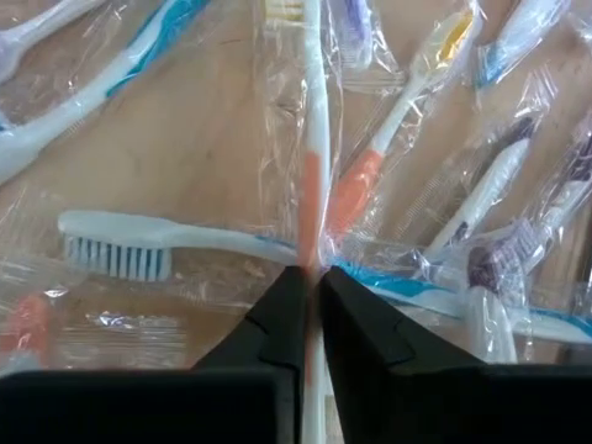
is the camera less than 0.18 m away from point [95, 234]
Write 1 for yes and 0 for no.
1
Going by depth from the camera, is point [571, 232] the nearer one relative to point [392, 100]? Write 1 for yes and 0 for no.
0
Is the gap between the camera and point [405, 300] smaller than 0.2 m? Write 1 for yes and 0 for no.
1
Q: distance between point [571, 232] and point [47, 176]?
About 0.187 m apart.
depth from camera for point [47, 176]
Looks like 0.106 m.
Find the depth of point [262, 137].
0.126 m or so.
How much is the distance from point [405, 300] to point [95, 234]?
The distance is about 0.088 m.
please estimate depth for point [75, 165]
About 0.108 m.
